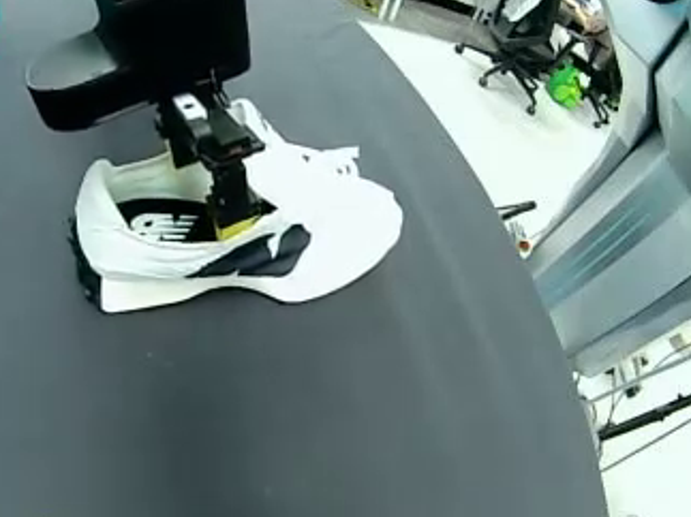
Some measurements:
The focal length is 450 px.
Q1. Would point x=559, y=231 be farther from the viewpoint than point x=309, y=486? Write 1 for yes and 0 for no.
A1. 1

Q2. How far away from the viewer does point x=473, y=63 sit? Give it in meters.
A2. ~2.989 m

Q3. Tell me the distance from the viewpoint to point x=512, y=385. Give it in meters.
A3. ~0.436 m

